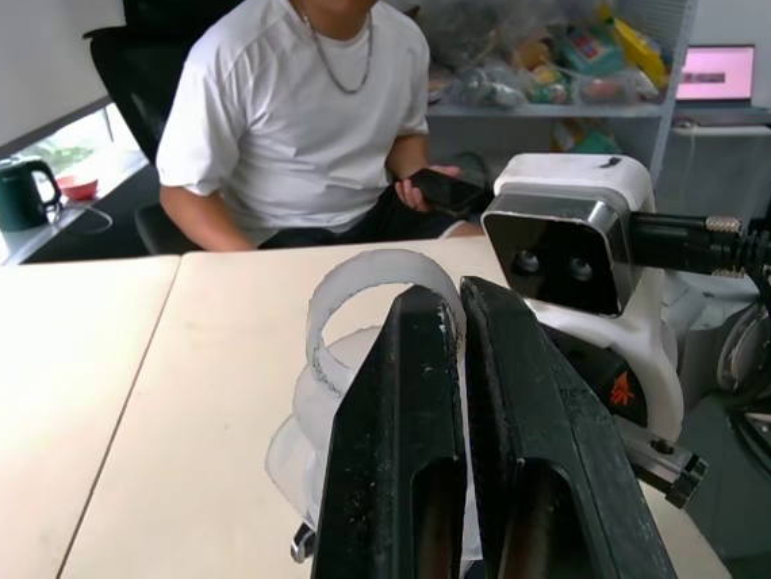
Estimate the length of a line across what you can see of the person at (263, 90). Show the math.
Actual span: about 43.9 cm
Opposite edges: (175, 97), (426, 78)
Span in pixels = sqrt((426 - 175)^2 + (97 - 78)^2) = 252 px
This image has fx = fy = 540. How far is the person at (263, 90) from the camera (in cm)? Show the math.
Distance = focal length * actual span / span in pixels = 540 * 43.9 / 252 = 94.1 cm
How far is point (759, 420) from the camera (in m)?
0.30
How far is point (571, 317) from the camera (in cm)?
18.1
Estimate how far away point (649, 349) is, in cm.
17.1
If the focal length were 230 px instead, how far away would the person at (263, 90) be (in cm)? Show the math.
Distance = focal length * actual span / span in pixels = 230 * 43.9 / 252 = 40.1 cm
